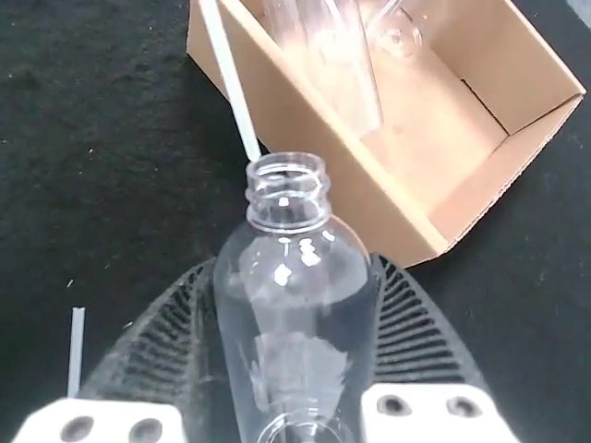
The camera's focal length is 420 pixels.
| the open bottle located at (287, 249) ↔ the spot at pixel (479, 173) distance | 17.6 centimeters |
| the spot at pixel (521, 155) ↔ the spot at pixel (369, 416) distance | 18.5 centimeters |
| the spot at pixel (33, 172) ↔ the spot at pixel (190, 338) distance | 12.3 centimeters |
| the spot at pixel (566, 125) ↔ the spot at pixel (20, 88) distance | 32.8 centimeters |
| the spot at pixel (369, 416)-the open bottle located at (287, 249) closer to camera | The spot at pixel (369, 416) |
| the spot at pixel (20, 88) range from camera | 18.8 centimeters |
